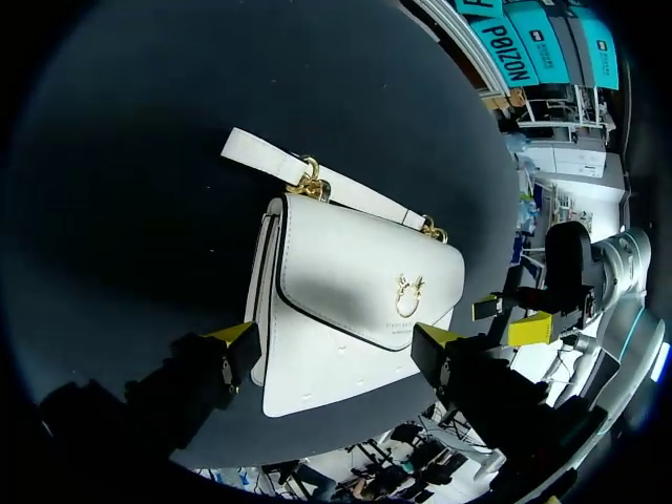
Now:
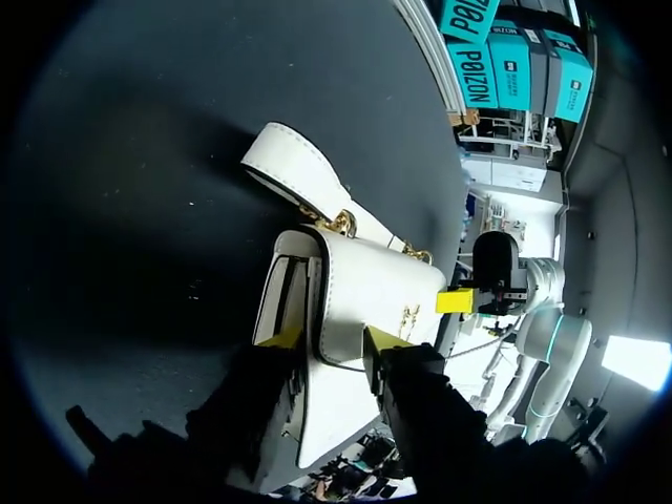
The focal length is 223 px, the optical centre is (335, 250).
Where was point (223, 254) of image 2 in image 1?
[223, 220]
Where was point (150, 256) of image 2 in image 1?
[172, 221]
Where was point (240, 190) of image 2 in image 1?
[234, 174]
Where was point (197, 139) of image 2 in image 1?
[200, 144]
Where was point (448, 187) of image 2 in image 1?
[491, 168]
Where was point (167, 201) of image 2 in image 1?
[183, 185]
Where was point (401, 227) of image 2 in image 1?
[420, 204]
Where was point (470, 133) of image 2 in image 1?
[528, 119]
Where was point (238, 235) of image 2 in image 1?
[234, 206]
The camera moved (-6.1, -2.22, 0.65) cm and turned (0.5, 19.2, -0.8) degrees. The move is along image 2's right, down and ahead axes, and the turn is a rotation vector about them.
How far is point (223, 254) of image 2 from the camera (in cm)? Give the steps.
In image 1: (223, 220)
Lens distortion: too large to triangulate
Depth by eye ≈ 9.5 cm
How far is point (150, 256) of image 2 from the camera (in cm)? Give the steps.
In image 1: (172, 221)
Lens distortion: too large to triangulate
Depth by eye ≈ 6.8 cm
